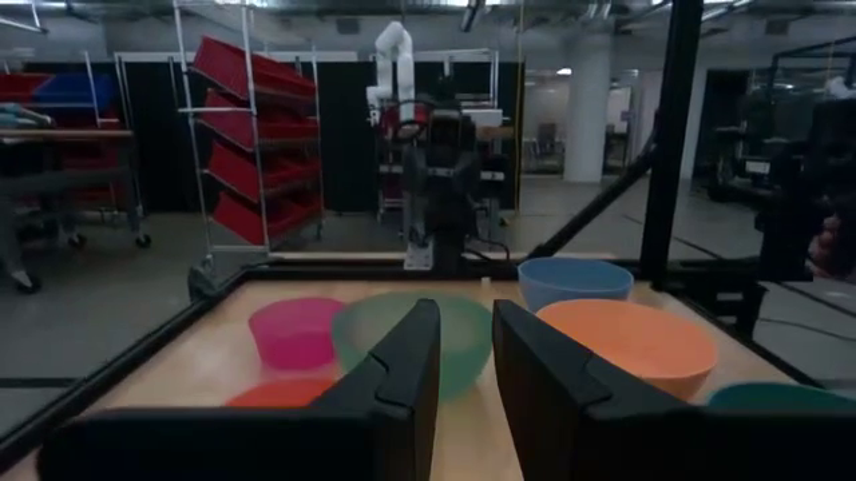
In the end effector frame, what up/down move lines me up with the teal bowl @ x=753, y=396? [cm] down by 17.1 cm
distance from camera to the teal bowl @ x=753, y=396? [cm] 33.5 cm
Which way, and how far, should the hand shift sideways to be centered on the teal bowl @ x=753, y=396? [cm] right by 24.2 cm
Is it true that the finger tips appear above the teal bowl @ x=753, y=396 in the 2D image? yes
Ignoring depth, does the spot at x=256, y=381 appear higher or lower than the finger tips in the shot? lower
